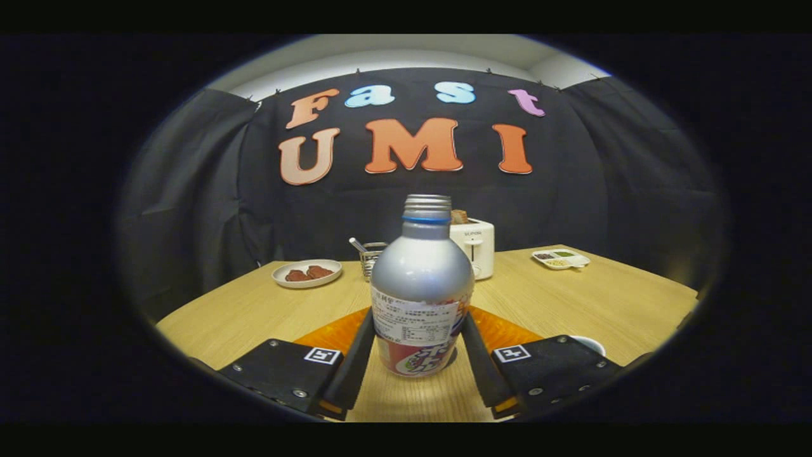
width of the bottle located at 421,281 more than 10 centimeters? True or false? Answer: false
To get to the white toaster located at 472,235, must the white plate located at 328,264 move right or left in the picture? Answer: right
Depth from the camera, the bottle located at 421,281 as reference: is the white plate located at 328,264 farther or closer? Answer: farther
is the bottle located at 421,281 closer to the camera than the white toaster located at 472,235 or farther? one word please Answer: closer
